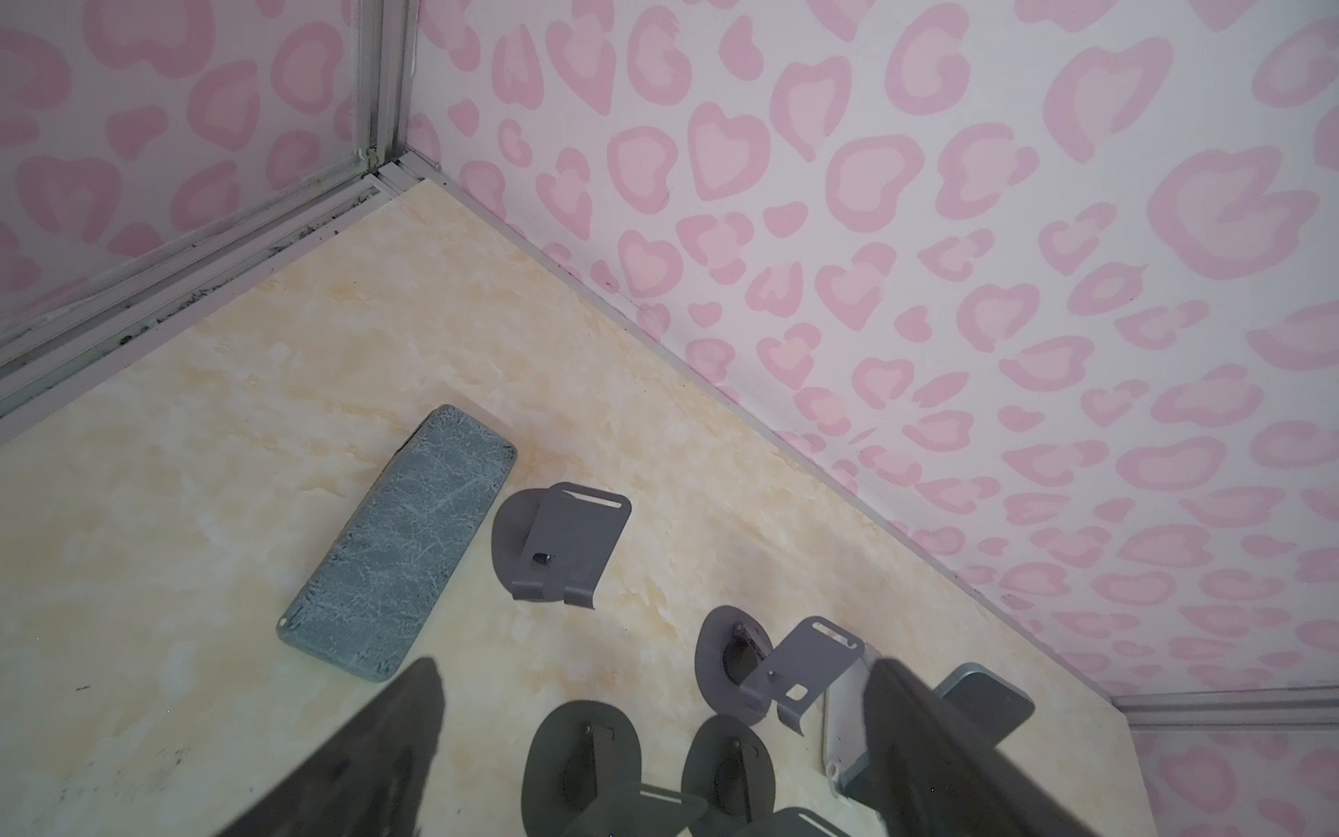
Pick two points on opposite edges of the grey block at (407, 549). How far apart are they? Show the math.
True size ≈ 6.7 cm
Opposite edges: (354, 514), (450, 577)
Apparent size = √((450 - 354)² + (577 - 514)²) = 115 px
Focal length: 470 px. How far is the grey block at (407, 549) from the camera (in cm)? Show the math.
Depth = focal length × true size / apparent size = 470 × 6.7 / 115 = 27.4 cm
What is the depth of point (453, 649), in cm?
30.6
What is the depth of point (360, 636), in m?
0.261
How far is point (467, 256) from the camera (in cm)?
45.3
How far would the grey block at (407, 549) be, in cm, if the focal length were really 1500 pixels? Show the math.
Depth = focal length × true size / apparent size = 1500 × 6.7 / 115 = 87.4 cm
